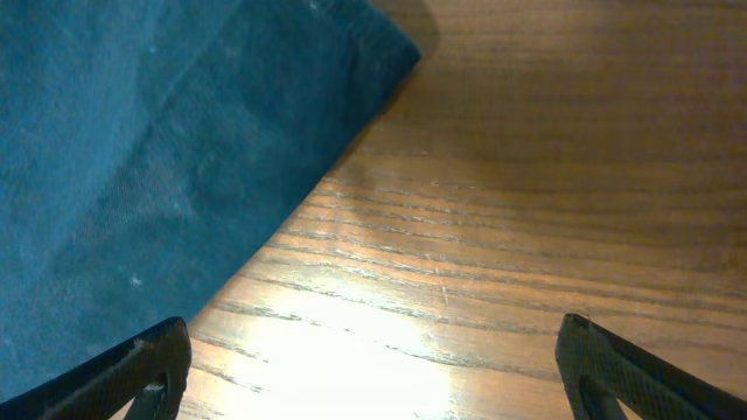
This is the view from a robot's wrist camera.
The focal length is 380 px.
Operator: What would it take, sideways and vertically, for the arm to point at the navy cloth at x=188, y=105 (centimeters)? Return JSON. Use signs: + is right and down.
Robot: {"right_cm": -8.2, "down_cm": -4.3}
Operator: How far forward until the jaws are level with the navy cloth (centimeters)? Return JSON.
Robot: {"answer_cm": 10.1}
